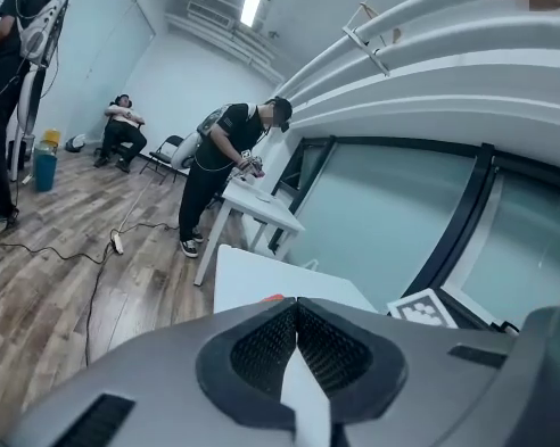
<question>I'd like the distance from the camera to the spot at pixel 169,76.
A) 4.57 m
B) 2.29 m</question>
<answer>B) 2.29 m</answer>
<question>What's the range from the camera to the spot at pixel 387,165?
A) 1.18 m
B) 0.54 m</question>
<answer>A) 1.18 m</answer>
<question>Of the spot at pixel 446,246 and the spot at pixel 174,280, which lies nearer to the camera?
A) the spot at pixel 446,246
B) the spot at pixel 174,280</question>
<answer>A) the spot at pixel 446,246</answer>
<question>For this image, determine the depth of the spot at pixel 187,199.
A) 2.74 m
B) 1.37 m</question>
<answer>B) 1.37 m</answer>
